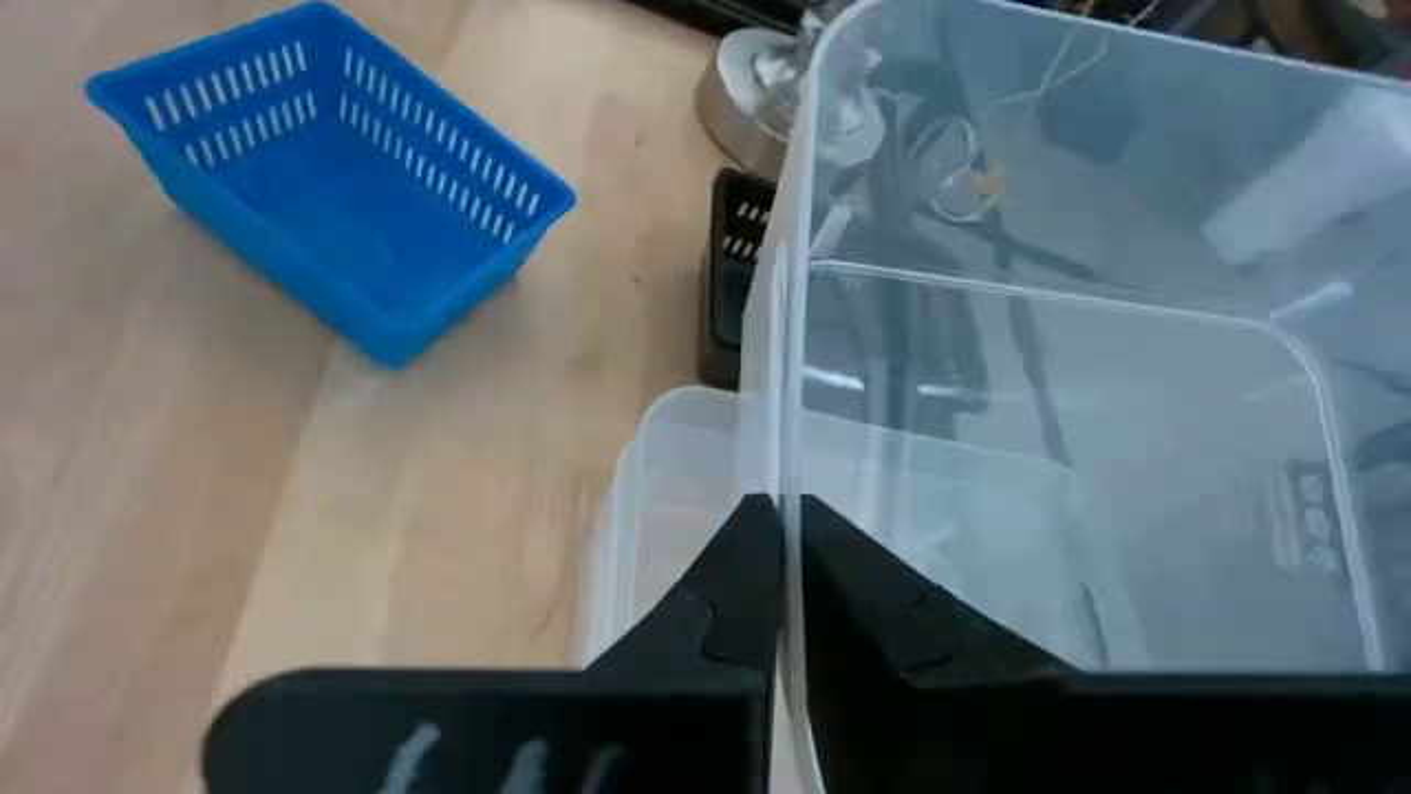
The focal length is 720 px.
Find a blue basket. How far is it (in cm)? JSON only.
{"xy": [360, 186], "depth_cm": 34.8}
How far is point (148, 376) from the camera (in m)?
0.268
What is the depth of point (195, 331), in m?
0.283
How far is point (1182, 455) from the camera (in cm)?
22.7
